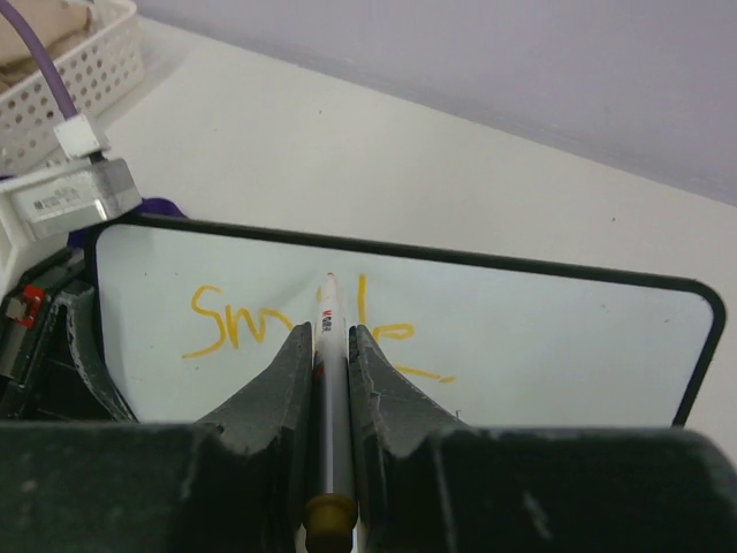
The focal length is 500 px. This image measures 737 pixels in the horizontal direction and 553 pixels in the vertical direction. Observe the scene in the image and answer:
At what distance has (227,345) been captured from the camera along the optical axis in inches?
9.71

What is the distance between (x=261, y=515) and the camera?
5.6cm

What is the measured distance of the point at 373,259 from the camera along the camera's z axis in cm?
23.3

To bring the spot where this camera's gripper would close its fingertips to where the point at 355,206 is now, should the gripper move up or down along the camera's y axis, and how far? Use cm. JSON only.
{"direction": "up", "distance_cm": 8.7}

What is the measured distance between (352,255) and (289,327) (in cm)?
4.8

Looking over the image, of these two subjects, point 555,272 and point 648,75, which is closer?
point 555,272

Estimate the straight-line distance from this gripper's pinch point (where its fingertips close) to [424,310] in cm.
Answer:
9.8

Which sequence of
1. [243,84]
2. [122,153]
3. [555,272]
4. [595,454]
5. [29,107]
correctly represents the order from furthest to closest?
1. [243,84]
2. [122,153]
3. [29,107]
4. [555,272]
5. [595,454]

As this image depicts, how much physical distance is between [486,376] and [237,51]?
0.549 m

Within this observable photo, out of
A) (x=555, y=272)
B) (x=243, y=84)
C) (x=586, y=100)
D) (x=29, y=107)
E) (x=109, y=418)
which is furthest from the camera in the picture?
(x=243, y=84)

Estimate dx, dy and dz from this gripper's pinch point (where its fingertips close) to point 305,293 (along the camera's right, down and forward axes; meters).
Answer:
(-0.019, -0.009, 0.089)

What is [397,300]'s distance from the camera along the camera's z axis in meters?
0.238

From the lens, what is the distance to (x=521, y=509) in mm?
32

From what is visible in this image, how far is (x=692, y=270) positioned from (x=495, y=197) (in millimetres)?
199

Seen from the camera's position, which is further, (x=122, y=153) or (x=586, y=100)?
(x=586, y=100)

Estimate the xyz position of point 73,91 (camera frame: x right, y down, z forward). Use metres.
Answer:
(-0.297, -0.186, 0.479)

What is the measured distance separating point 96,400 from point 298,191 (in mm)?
301

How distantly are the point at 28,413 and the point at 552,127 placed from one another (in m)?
0.563

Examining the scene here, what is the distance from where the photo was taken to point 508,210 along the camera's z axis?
51.7 centimetres

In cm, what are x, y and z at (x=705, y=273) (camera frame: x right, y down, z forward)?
(32.4, -0.3, 49.8)

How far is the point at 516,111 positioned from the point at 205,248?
1.508 ft

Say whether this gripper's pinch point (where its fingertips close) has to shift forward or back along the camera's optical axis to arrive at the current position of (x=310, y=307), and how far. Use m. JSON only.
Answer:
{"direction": "forward", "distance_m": 0.091}

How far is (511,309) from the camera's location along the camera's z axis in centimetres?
23.9

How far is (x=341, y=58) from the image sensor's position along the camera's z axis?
604 mm

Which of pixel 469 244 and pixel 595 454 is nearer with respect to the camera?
pixel 595 454

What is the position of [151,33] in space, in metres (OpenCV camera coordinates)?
(-0.280, -0.313, 0.623)

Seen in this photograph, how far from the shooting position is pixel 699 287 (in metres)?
0.236
